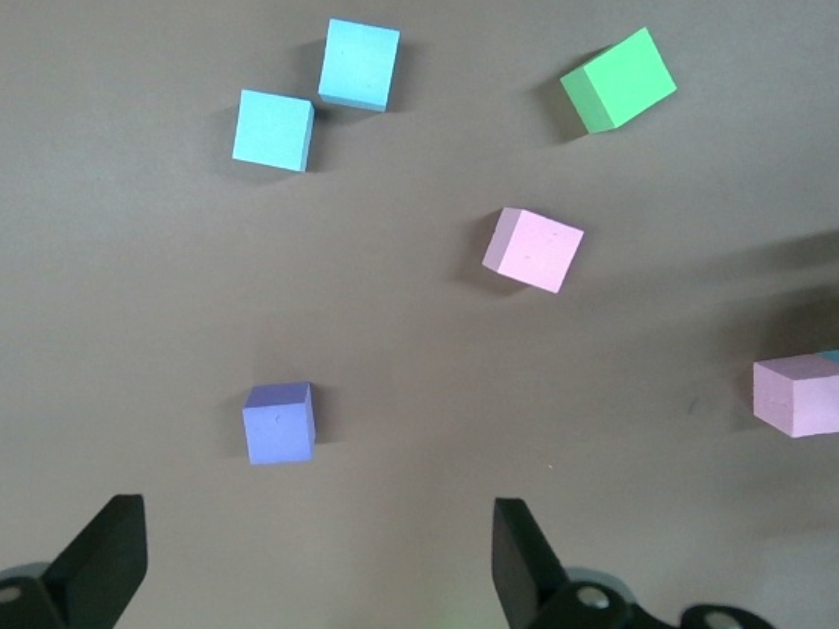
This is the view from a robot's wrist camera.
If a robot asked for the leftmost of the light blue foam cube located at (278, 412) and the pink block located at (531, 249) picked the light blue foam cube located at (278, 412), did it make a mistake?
No.
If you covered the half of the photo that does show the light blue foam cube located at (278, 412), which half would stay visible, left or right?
Right.
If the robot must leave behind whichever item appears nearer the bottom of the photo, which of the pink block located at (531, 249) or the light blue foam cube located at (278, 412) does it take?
The pink block.
